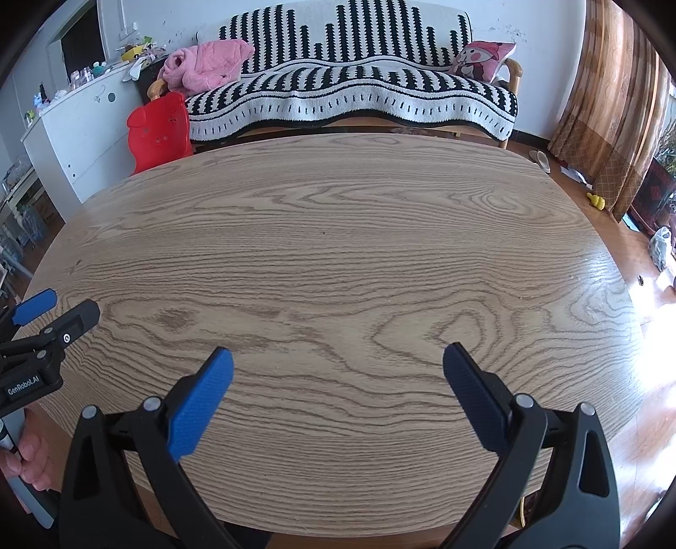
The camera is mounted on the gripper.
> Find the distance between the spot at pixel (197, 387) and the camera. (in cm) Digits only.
7.5
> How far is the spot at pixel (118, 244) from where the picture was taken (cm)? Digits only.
28.7
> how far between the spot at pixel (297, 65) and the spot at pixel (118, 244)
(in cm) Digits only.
130.0
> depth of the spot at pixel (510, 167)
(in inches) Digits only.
14.0
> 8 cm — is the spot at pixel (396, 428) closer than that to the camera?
no
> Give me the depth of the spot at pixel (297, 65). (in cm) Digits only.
101.6
